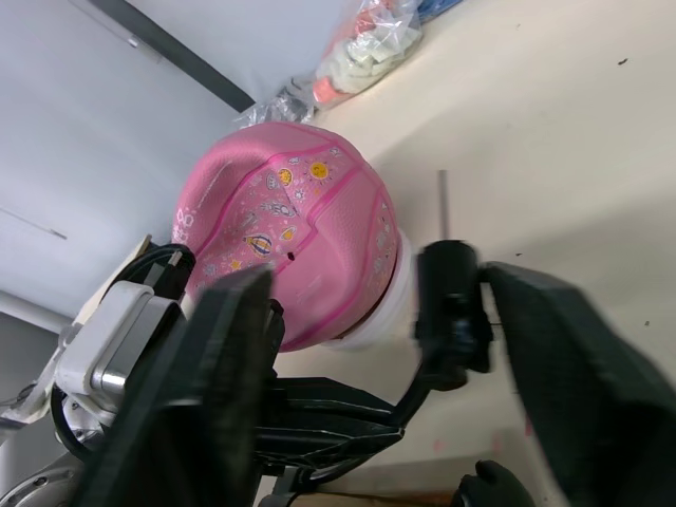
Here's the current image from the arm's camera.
How far off is pixel (x=544, y=447) from whoever took this picture (meters)? Round it.
Roughly 0.08 metres.
Pixel (x=203, y=190) is how far from pixel (x=123, y=382) (meters)? Round it.
Roughly 0.17 metres.
What is the distance between the camera and pixel (x=203, y=190) (meters)? Round it.
Roughly 0.29 metres.
Camera distance of pixel (x=377, y=405) (meters)? Round it.
Roughly 0.16 metres.
am i right that pixel (x=423, y=143) is further from camera than pixel (x=248, y=57)
True or false?
False.
Order pixel (x=123, y=382) and pixel (x=363, y=239) by distance to the camera: which is closest?
Pixel (x=123, y=382).
